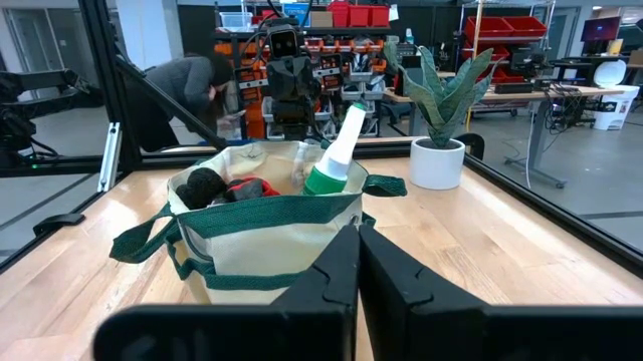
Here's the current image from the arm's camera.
1. Depth-wise, how much farther is the point at (347, 207) than the point at (383, 254)? No need to be exact. Don't use digits.
fourteen centimetres
2. The point at (134, 170) is how far from the point at (347, 207)? No need to be exact. Don't use digits.
sixty-six centimetres
3. Is the point at (66, 80) set back farther from the camera than the point at (605, 25)? Write 1 for yes and 0 for no.
0
4. The point at (297, 48): less than 140 centimetres from camera? Write 1 for yes and 0 for no.
1
5. What's the straight distance from the point at (383, 254) over to the point at (619, 197)? No need to be exact. Don't use digits.
three hundred twenty-four centimetres
6. Checking: how far is the point at (66, 80) from the point at (297, 48)? No need to be exact. Don't use digits.
sixty centimetres
7. How far is the point at (619, 197) from where the picture was taken? No need to be exact. Don't use digits.
two hundred forty-four centimetres
